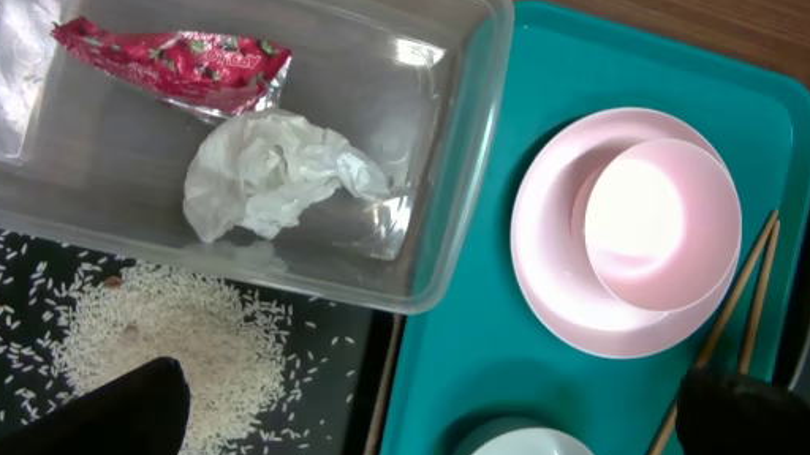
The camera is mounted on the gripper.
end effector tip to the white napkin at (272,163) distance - 9.5 inches.
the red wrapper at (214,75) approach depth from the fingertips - 10.0 inches.
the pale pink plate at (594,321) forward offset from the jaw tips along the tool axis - 9.4 inches.
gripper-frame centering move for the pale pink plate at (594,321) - Right: 4.7 inches, then down: 7.0 inches.
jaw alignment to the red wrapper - Left: 5.4 inches, then up: 0.2 inches.
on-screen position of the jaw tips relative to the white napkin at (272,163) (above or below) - Below.
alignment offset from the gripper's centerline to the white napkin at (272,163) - Left: 3.8 inches, then down: 1.6 inches.
